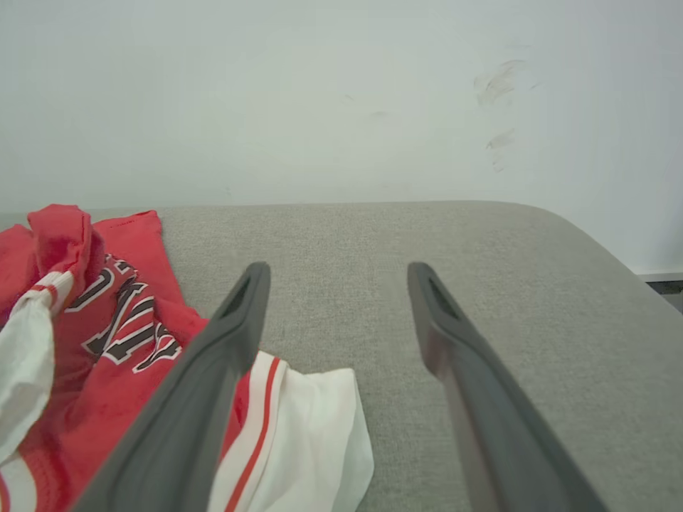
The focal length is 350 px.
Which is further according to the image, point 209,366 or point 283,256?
point 283,256

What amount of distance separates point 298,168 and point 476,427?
0.590 metres

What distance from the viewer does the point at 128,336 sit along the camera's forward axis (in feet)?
0.652

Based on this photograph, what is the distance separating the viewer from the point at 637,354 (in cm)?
23.9

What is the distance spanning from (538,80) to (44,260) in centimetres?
66.8

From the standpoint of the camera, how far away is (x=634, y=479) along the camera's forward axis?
0.562ft

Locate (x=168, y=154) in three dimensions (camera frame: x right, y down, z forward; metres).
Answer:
(-0.300, -0.176, 0.592)

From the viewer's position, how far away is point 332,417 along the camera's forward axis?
7.14 inches

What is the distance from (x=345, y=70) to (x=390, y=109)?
9.4 centimetres

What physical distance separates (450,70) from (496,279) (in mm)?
391

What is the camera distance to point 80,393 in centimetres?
18.7

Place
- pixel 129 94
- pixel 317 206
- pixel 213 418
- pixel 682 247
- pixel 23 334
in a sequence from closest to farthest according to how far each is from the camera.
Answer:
pixel 213 418
pixel 23 334
pixel 317 206
pixel 129 94
pixel 682 247

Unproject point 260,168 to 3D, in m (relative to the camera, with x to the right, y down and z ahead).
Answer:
(-0.144, -0.156, 0.612)

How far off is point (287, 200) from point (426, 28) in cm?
35.5

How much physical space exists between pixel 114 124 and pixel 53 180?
174 millimetres

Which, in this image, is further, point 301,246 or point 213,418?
point 301,246

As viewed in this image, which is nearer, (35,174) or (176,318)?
(176,318)

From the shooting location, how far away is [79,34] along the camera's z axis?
48.9 centimetres

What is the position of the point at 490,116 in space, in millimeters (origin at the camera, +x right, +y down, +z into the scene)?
(249, -233, 579)

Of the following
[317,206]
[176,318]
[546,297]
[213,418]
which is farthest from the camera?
[317,206]

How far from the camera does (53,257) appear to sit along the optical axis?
19.9 cm

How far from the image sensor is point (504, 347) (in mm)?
241

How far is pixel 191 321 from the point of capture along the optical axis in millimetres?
223
